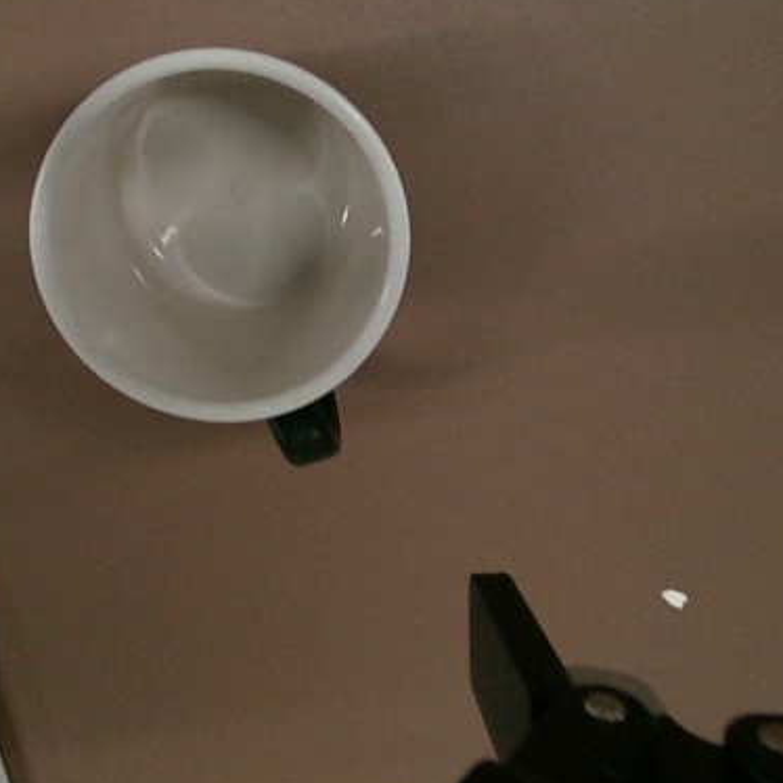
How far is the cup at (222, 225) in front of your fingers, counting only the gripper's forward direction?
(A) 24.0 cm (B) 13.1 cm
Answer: B
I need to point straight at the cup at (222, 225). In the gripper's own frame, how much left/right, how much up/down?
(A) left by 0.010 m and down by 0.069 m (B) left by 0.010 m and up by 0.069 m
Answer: B
